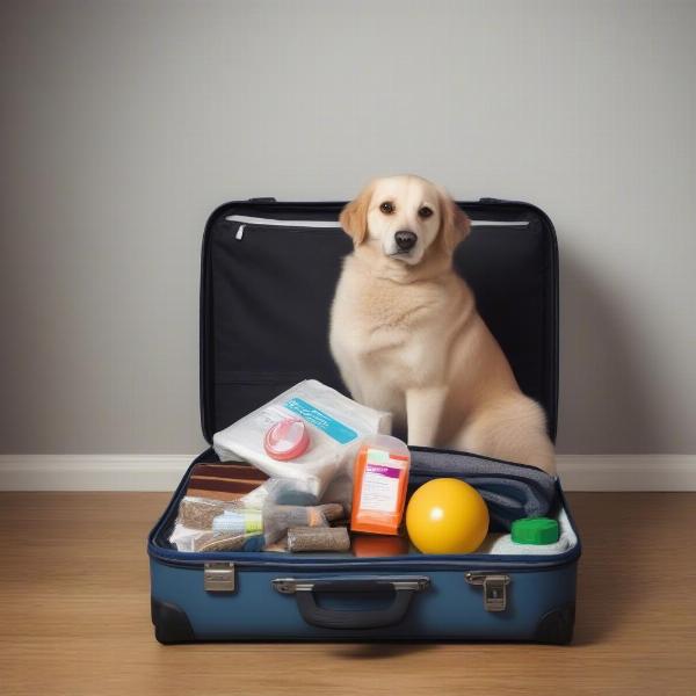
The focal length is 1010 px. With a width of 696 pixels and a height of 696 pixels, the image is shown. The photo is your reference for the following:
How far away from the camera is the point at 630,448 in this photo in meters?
2.00

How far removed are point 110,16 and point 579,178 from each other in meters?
0.92

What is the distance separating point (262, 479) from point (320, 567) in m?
0.25

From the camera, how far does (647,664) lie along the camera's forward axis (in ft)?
4.14

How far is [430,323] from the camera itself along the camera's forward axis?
1615mm

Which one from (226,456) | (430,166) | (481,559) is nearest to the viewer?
(481,559)

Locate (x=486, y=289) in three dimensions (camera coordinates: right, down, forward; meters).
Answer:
(0.23, -0.10, 1.69)

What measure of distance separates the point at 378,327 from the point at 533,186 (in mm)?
489

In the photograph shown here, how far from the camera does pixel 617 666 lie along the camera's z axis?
49.4 inches

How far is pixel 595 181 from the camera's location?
190 centimetres

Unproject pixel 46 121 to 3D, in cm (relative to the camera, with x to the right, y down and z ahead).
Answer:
(-57, -43, 190)

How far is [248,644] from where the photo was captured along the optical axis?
4.32ft

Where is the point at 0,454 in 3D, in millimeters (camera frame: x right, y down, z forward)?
(-695, 212, 2012)

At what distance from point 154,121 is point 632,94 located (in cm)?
90

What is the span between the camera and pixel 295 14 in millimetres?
1854

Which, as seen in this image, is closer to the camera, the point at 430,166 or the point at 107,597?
the point at 107,597

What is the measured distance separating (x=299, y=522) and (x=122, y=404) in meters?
0.74

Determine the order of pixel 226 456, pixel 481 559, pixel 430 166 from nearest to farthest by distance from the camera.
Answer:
pixel 481 559, pixel 226 456, pixel 430 166

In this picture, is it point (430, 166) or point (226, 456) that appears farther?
point (430, 166)

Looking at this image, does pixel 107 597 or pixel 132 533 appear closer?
pixel 107 597

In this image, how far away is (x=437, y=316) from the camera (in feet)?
5.32

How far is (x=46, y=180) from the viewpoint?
75.6 inches

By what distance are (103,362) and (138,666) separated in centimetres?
83
